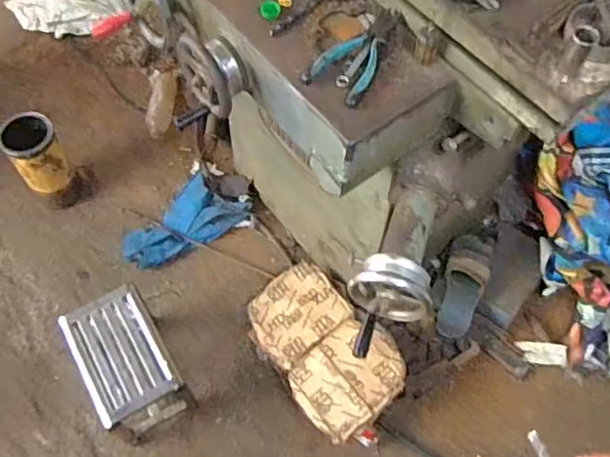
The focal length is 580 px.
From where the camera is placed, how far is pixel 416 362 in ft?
4.92

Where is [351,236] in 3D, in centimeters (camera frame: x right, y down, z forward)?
(10.8, 1.9, 135.7)

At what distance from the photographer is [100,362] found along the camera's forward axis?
50.98 inches

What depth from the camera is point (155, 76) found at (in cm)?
199.9

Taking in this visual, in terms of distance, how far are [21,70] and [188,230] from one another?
958mm

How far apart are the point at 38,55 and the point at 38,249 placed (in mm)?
835

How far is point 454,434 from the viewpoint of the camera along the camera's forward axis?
145.7 cm

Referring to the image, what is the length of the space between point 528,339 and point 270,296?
0.71 metres

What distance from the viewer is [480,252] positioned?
1577mm

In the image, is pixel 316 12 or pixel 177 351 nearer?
pixel 316 12

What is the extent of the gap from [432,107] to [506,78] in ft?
0.44

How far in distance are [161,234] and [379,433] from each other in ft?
2.65

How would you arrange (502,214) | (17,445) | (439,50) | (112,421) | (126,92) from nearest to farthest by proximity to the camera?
1. (439,50)
2. (112,421)
3. (17,445)
4. (502,214)
5. (126,92)

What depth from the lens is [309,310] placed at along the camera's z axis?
147.1 cm

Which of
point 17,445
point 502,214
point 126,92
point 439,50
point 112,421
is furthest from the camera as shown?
point 126,92

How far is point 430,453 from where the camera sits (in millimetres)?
1446

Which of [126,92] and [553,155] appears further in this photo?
[126,92]

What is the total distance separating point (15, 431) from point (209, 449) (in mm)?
476

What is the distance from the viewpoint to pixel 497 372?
58.66 inches

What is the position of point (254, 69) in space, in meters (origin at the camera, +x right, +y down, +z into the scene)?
(-0.082, -0.259, 0.951)

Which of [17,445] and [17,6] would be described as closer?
[17,445]

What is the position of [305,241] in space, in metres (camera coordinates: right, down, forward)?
(0.001, 0.036, 1.571)

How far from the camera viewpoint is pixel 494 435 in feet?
4.79
